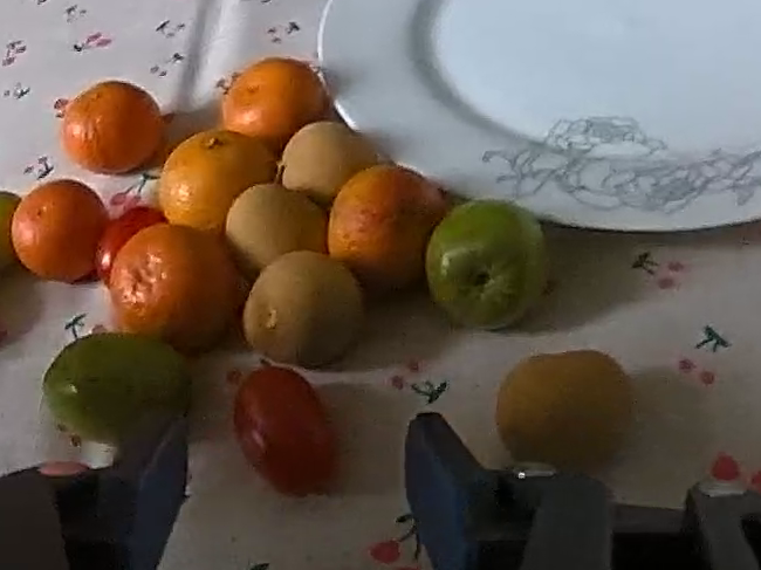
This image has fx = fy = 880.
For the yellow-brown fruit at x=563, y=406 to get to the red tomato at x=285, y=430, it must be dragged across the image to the left.
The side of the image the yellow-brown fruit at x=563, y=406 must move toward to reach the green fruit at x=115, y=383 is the left.
